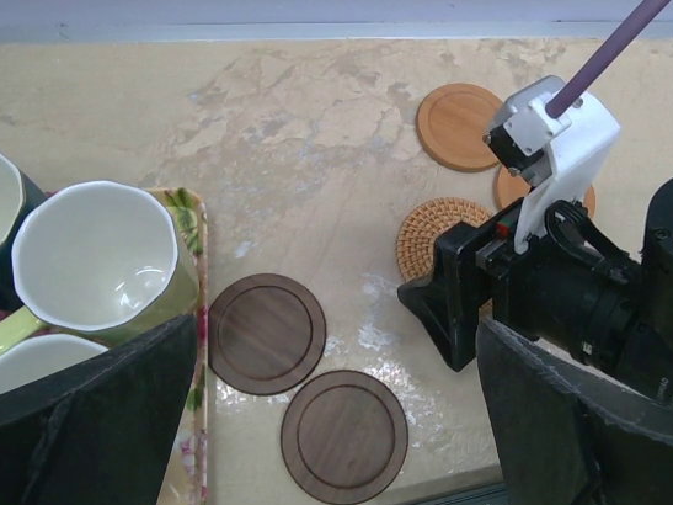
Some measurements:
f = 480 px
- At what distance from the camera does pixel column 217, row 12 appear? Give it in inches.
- 18.3 inches.
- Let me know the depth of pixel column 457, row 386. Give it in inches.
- 14.1 inches.
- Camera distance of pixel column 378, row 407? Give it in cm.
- 34.4 centimetres.
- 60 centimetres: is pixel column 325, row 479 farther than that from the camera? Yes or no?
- No.
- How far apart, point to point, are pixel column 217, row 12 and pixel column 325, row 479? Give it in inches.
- 16.6 inches.
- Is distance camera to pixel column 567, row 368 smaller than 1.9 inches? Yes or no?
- No.
